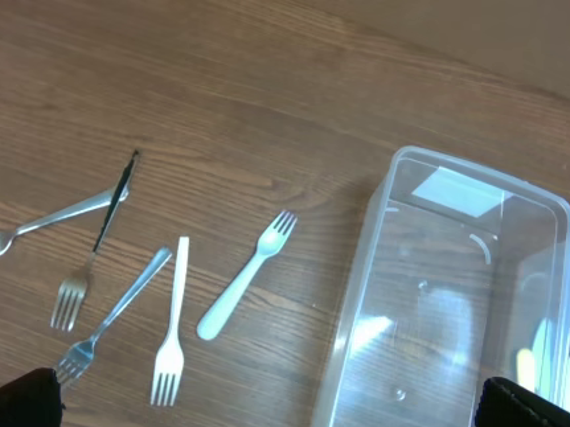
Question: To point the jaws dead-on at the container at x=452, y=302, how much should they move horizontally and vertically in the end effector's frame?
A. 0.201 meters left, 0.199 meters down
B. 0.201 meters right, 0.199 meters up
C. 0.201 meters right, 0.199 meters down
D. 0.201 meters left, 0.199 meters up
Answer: C

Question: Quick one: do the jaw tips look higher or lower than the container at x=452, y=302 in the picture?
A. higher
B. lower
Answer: B

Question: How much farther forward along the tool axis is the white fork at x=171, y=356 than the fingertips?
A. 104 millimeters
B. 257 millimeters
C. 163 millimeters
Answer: B

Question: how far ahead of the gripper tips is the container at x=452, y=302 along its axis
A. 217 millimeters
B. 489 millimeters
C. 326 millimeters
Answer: C

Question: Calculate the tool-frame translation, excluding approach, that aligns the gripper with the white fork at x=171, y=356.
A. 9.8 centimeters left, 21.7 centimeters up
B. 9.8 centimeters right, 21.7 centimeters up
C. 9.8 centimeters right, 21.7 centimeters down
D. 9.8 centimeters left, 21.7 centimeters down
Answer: D

